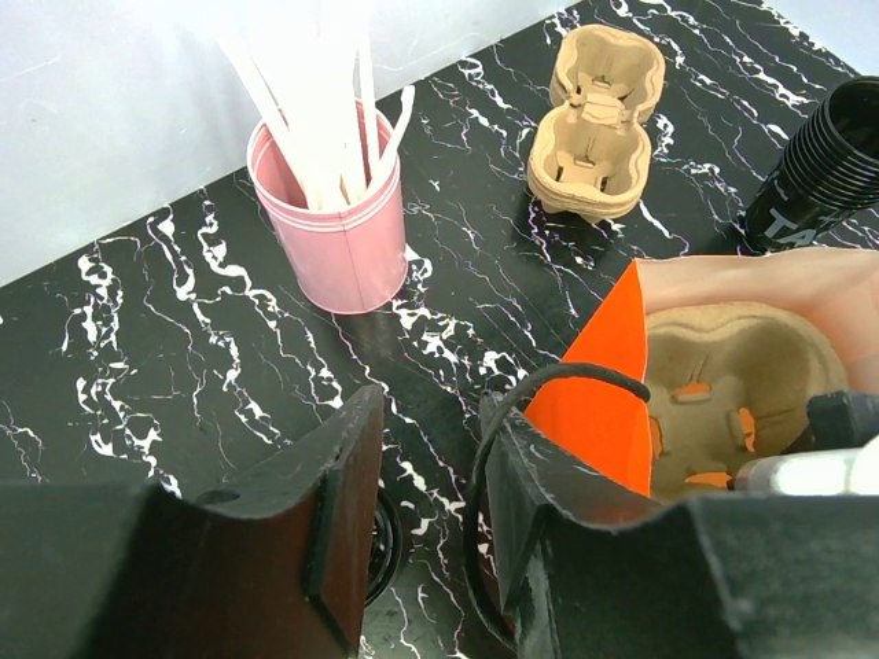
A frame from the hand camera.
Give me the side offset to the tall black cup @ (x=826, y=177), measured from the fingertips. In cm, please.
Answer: 30.4 centimeters right
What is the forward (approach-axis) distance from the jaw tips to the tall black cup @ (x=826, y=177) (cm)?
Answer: 28.6 centimeters
